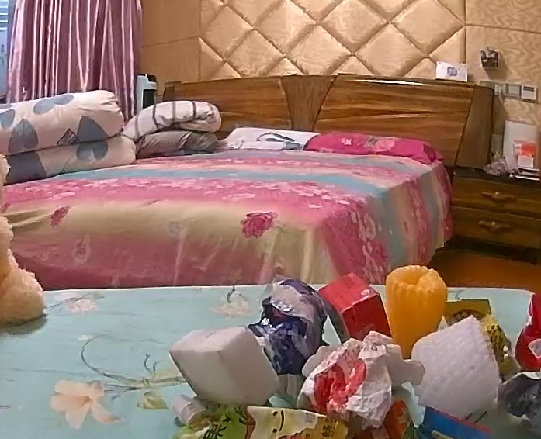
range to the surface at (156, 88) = 129.0 in
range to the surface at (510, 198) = 87.6 in
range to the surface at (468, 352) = 12.4 in
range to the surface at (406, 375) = 11.2 in
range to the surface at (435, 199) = 71.8 in
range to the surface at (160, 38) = 128.9 in
